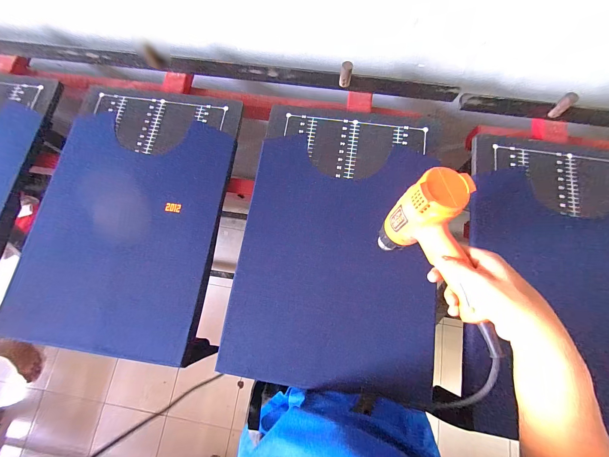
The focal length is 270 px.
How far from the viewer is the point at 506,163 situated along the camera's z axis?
0.609m

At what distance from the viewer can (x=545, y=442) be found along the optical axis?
28.0 centimetres

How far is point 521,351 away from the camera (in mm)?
291

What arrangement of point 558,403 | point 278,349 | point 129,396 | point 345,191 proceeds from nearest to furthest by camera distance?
point 558,403 < point 278,349 < point 345,191 < point 129,396

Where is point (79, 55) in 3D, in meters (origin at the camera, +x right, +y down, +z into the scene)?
(-0.585, -0.451, 0.705)

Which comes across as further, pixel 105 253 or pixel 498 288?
pixel 105 253

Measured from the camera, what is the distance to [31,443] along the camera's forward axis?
58.90 inches

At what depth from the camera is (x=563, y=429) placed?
265 mm

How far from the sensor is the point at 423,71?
0.666m

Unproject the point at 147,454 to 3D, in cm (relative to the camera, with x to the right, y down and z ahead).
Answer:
(-79.4, 114.1, 136.9)

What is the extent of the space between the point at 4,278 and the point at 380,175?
91.1cm

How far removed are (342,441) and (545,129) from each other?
2.641 feet

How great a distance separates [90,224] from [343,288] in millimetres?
545

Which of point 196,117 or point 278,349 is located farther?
point 196,117

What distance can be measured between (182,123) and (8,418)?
1.926 m

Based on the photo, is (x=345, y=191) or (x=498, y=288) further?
(x=345, y=191)

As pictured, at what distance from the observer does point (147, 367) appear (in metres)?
1.425

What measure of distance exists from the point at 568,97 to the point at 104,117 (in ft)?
3.507

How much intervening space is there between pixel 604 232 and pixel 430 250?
52.7 cm

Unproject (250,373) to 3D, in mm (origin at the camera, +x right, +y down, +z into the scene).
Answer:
(-103, 276, 517)

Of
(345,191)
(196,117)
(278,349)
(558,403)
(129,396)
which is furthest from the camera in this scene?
(129,396)

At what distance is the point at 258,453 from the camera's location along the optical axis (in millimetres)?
350

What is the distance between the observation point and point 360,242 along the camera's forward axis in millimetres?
565
